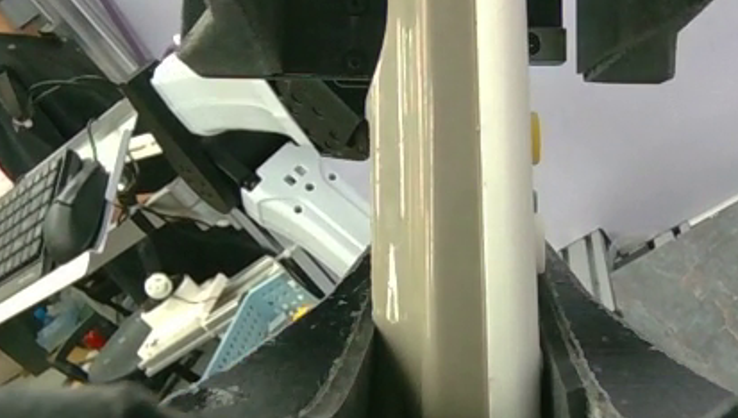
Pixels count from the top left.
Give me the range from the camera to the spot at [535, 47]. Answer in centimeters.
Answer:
The depth is 20.4 centimeters.
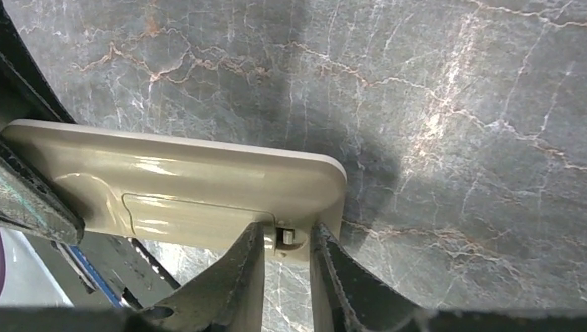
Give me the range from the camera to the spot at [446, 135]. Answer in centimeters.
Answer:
The depth is 14.1 centimeters.
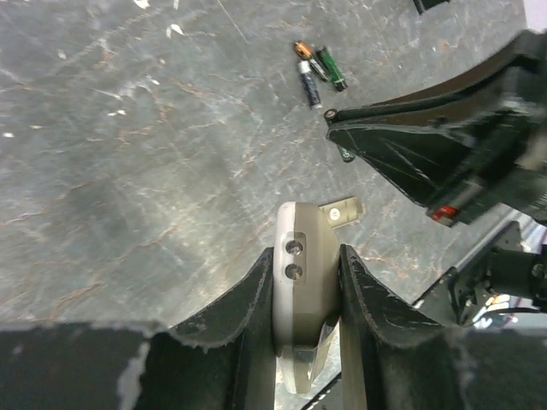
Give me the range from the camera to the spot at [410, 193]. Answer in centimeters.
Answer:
The depth is 22.7 centimeters.
